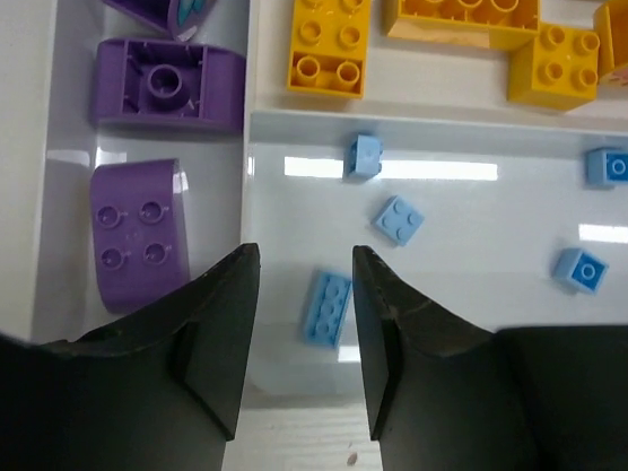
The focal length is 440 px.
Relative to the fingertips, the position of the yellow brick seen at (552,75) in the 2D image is higher.
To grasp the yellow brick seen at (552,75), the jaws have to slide right.
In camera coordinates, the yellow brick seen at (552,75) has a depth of 19.1 cm.
